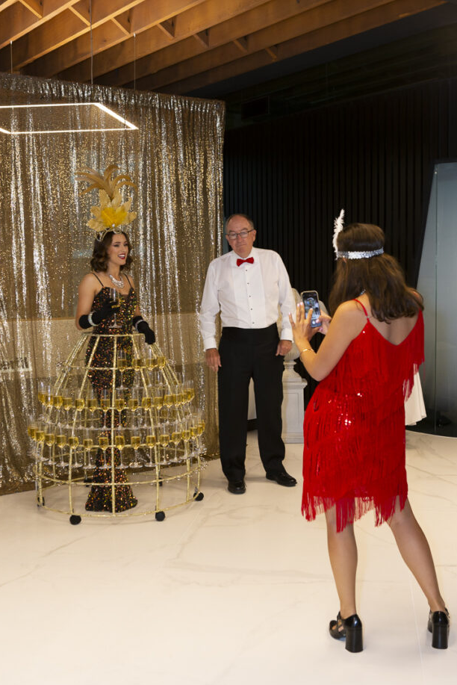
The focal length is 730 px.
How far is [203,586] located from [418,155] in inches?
172

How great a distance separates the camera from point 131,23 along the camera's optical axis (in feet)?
16.7

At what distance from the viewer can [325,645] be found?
262 centimetres

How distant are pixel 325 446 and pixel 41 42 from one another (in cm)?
419

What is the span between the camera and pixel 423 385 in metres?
6.34

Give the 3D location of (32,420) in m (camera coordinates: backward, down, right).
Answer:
(-4.63, 0.50, -1.24)

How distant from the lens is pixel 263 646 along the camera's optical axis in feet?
8.59

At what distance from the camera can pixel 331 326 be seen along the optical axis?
2383 mm

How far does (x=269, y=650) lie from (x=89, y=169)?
9.35ft

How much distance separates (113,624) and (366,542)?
140cm

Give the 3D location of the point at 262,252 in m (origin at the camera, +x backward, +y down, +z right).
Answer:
(-4.63, -0.57, 0.21)

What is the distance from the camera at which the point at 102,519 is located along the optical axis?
4041 millimetres

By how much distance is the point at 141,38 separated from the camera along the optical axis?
5532 millimetres

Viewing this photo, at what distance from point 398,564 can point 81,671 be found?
155 centimetres

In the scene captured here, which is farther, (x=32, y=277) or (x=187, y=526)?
(x=32, y=277)

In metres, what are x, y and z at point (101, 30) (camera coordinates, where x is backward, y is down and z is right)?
(-5.23, -2.23, -0.91)

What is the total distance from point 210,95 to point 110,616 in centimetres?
614

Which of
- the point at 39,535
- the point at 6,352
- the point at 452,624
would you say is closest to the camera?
the point at 452,624

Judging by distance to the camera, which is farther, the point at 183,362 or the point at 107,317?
the point at 183,362

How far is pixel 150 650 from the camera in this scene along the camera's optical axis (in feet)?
8.55

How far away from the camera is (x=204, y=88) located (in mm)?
7579

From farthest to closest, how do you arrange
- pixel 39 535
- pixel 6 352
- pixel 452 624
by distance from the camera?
1. pixel 6 352
2. pixel 39 535
3. pixel 452 624

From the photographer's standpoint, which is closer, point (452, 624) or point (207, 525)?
point (452, 624)
